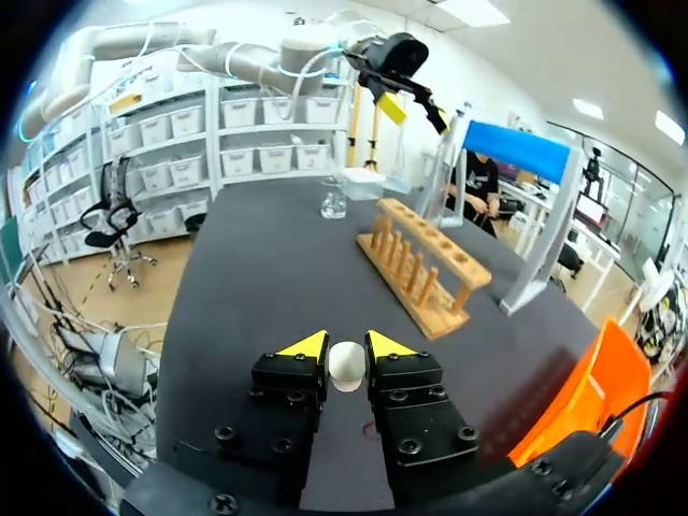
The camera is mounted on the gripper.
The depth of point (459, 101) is 2470 mm.
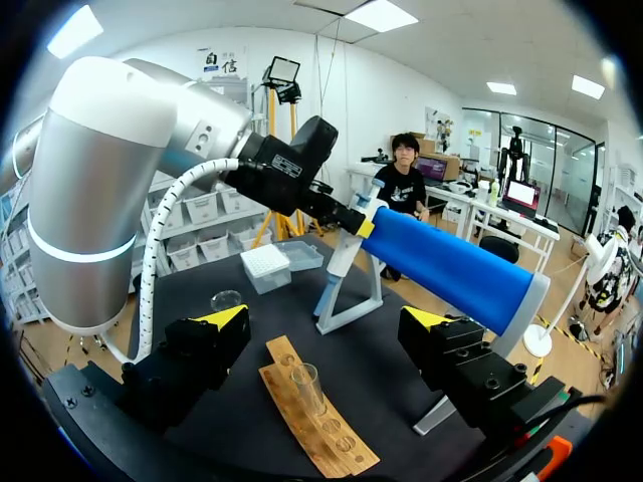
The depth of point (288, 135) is 2185 mm.
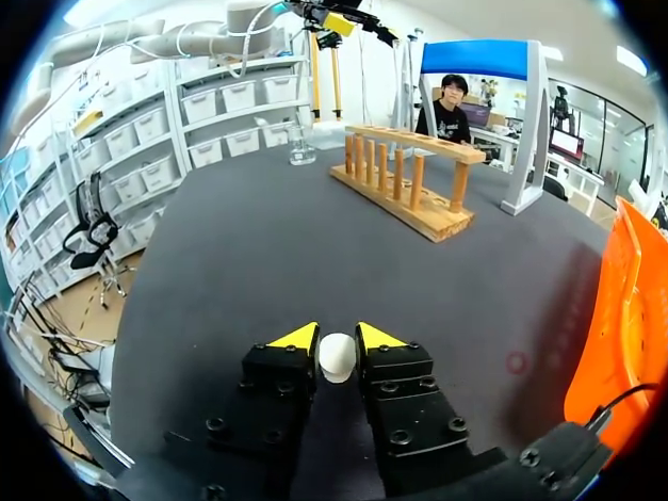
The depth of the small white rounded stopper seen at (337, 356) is 90 mm.
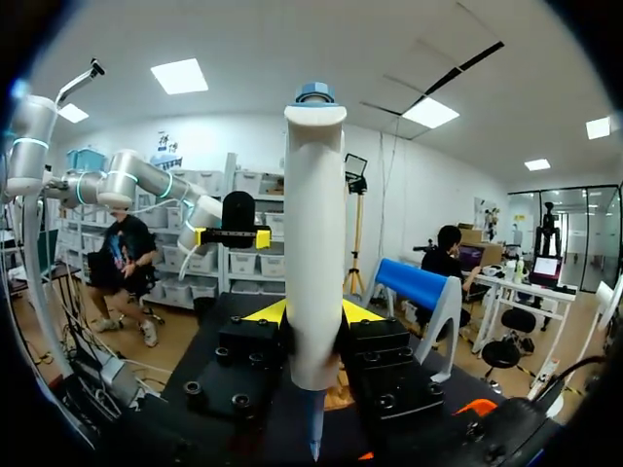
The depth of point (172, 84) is 1475 mm.
